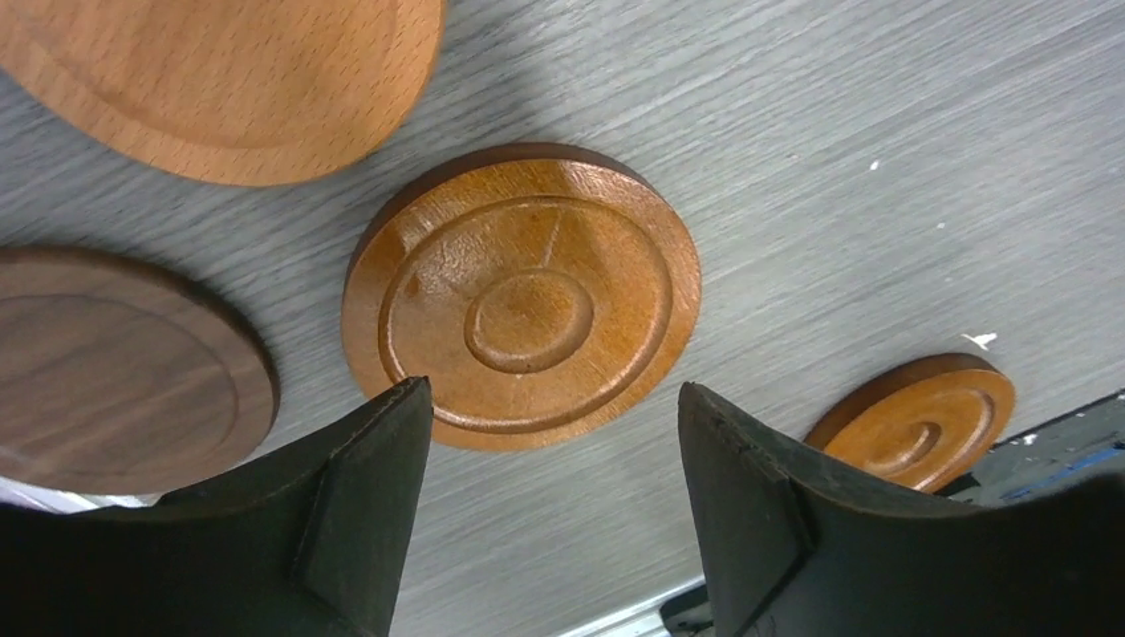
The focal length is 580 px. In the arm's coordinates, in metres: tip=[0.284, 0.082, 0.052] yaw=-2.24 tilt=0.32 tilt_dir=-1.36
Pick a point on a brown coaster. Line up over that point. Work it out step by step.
Brown coaster: at (522, 292)
Spot straight below the gripper: (530, 314)
Offset right in the image ≈ -0.002 m
Offset up in the image ≈ 0.009 m
Image right, in the arm's axes = (cos(yaw), sin(yaw)) = (cos(-2.24), sin(-2.24)) = (-0.620, -0.784)
Image up, in the arm's axes = (-sin(yaw), cos(yaw)) = (0.784, -0.620)
Move = offset right × image right + offset up × image up = -0.002 × (-0.620, -0.784) + 0.009 × (0.784, -0.620) = (0.008, -0.004) m
Target = tip + move = (0.284, 0.082) + (0.008, -0.004) = (0.292, 0.078) m
Length of the move = √(0.008² + (-0.004)²) = 0.009 m
Lined up before moving (within 0.02 m)? 0.009 < 0.02, so yes
